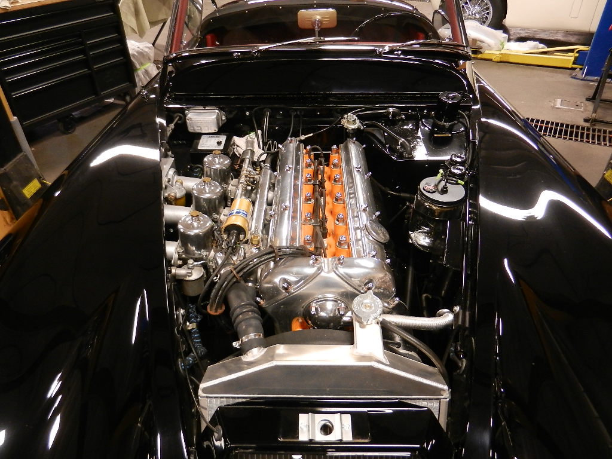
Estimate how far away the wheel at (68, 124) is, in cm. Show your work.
Opposite edges: (68, 115), (68, 134)
Actual size ≈ 15.1 cm
Apparent size = 134 - 115 = 19 px
Focal length ≈ 440 px
Depth = focal length · actual size / apparent size = 440 · 15.1 / 19 = 349.7 cm
